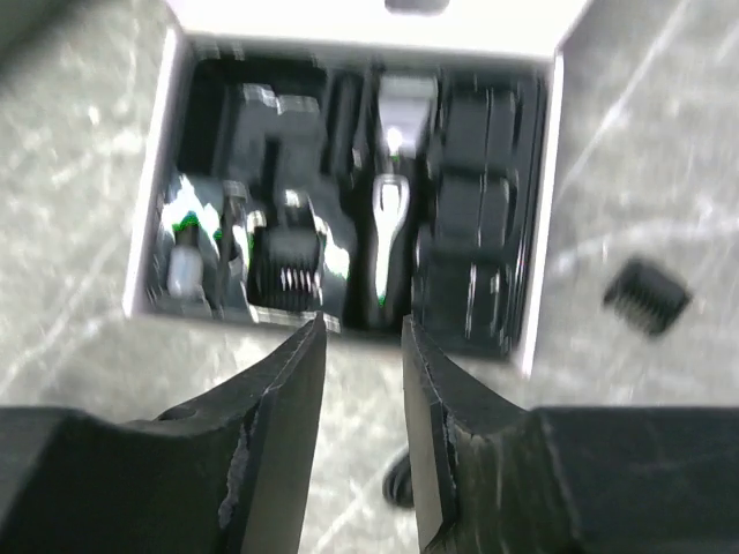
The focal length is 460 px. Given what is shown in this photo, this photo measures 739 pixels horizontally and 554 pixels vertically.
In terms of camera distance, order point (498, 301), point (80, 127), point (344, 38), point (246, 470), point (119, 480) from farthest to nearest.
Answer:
point (80, 127)
point (344, 38)
point (498, 301)
point (246, 470)
point (119, 480)

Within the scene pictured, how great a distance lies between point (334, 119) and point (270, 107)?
0.047 metres

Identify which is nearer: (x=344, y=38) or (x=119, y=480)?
(x=119, y=480)

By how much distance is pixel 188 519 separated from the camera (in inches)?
2.14

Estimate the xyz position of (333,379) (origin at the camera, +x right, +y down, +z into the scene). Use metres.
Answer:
(-0.035, 0.081, 0.351)

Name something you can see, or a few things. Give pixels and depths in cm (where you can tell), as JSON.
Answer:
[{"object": "cable", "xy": [398, 479]}, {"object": "wedge-shaped guard", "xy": [647, 297], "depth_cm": 32.3}, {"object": "clipper", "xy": [393, 219], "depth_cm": 30.5}]

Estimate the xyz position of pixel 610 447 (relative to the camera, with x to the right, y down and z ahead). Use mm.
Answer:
(16, 12, 32)

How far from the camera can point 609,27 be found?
348 mm

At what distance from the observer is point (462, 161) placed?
302 mm

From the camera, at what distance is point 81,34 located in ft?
1.303

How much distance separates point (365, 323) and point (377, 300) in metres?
0.017

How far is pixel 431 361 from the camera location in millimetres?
105

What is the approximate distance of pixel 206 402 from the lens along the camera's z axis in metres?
0.082

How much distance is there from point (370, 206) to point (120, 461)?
0.275 meters

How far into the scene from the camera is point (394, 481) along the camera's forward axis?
32.8cm

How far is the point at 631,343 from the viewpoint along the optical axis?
33.0 centimetres

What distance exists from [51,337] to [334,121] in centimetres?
30.0

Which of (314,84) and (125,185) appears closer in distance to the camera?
(314,84)
